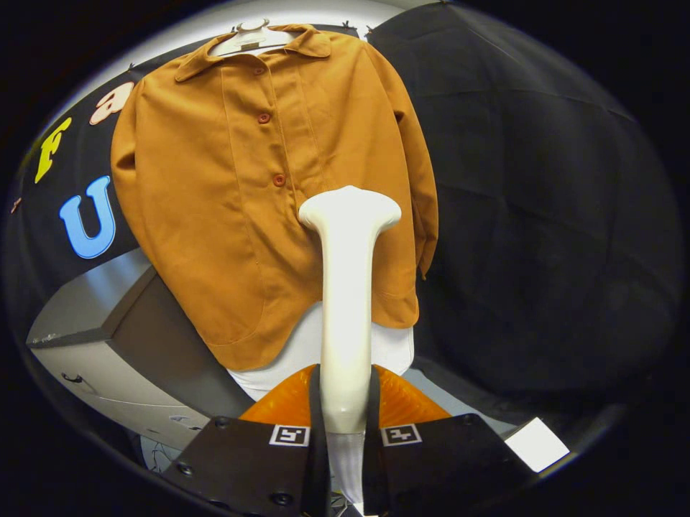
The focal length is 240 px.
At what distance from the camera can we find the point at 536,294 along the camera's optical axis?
480 millimetres

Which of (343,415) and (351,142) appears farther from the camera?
(351,142)

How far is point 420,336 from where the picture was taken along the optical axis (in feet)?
3.289

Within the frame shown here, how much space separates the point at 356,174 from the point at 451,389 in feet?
3.425

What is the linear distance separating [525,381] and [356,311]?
843 mm

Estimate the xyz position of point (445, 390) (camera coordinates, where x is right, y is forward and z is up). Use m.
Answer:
(0.438, 0.793, -0.652)

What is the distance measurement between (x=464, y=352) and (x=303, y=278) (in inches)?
31.30

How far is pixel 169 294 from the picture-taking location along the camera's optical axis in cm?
24.8

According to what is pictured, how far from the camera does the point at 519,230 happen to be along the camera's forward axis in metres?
0.494

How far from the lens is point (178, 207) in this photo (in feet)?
0.738

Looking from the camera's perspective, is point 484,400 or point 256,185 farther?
point 484,400

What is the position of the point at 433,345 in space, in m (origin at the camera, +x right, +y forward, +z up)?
(0.396, 0.936, -0.442)

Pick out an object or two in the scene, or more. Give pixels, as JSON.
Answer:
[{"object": "pale hanger", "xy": [253, 34]}]

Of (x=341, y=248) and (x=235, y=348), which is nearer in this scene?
(x=341, y=248)

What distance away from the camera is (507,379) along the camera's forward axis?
0.578 m

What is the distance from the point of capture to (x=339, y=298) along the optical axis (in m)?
0.138

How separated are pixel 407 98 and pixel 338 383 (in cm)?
43.7

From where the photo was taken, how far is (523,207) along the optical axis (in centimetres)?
46.2
